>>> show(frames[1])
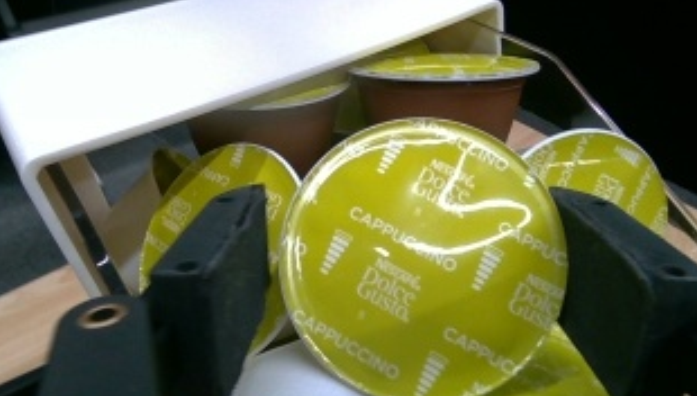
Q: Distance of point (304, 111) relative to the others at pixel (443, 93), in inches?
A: 1.4 inches.
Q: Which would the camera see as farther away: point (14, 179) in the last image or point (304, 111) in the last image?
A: Point (14, 179) in the last image.
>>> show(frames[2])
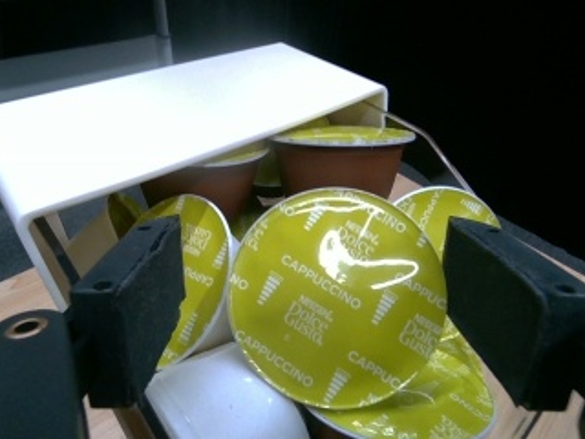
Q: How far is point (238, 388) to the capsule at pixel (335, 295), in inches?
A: 1.3 inches.
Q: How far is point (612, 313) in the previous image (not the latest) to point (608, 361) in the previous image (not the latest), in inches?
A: 0.3 inches.
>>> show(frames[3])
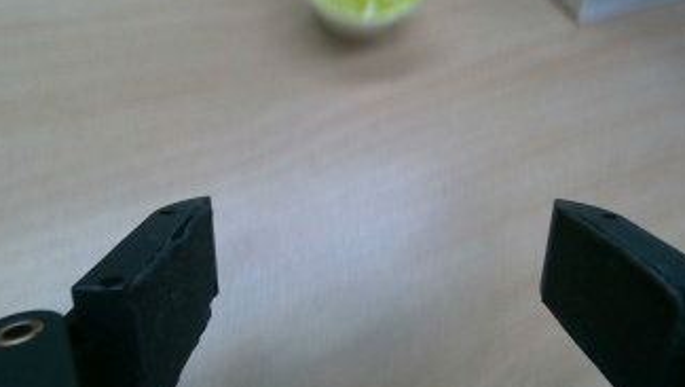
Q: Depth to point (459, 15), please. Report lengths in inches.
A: 8.4 inches.
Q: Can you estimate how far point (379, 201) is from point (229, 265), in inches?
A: 2.1 inches.
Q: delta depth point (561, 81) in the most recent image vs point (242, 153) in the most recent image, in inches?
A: 1.6 inches.
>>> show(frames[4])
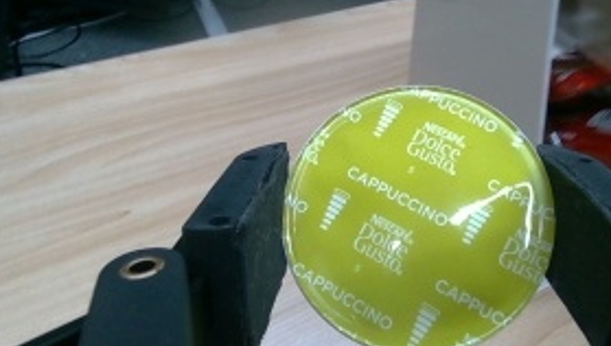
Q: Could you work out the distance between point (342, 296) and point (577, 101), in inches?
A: 5.6 inches.
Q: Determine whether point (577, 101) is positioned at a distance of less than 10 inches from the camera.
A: Yes.
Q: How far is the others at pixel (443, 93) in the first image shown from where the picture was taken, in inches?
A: 4.8 inches.
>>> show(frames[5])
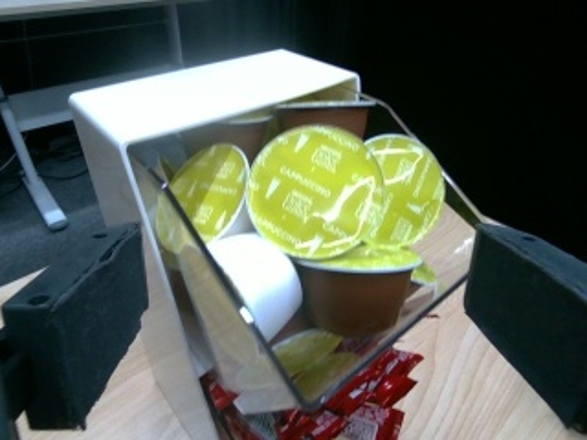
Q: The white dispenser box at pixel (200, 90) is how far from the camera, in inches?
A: 7.6 inches.
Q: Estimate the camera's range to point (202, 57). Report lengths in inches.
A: 78.9 inches.
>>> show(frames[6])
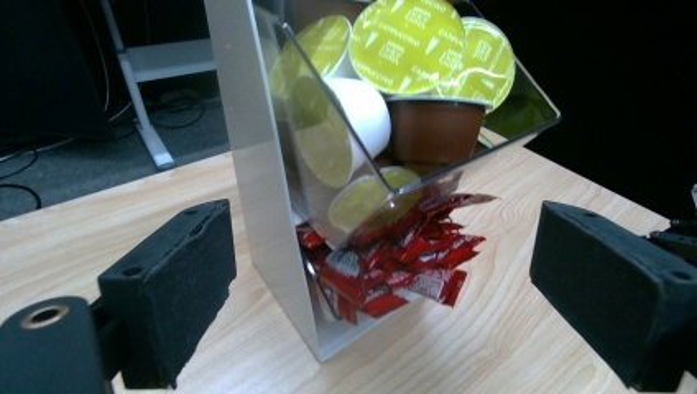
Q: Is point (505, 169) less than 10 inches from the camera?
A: No.
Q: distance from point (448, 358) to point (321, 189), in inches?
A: 7.9 inches.
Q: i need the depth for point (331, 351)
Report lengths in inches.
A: 11.4 inches.
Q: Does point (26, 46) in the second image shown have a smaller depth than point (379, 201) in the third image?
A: No.
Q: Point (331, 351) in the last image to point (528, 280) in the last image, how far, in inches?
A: 8.5 inches.
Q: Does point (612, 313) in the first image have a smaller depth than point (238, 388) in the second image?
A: Yes.
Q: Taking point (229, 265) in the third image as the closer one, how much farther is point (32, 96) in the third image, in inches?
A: 1.0 inches.
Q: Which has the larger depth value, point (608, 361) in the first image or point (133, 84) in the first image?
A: Point (133, 84) in the first image.
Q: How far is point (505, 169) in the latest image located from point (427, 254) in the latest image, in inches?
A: 12.8 inches.
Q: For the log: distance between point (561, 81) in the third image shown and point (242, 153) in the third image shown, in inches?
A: 5.4 inches.
